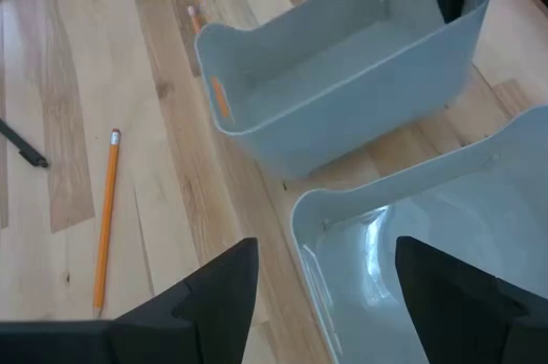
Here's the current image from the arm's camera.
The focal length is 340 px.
Of the black pen and the pen tray at pixel (495, 202), which is nearer to your fingertips? Reply in plain English.
Closest is the pen tray.
sideways offset the orange pencil at pixel (103, 246) vs gripper
Reply in plain English.
I'd say 186 millimetres left.
How far ahead, along the approach direction, is the orange pencil at pixel (103, 246) from the gripper fingers? Reply in plain English.
Close to 176 millimetres.
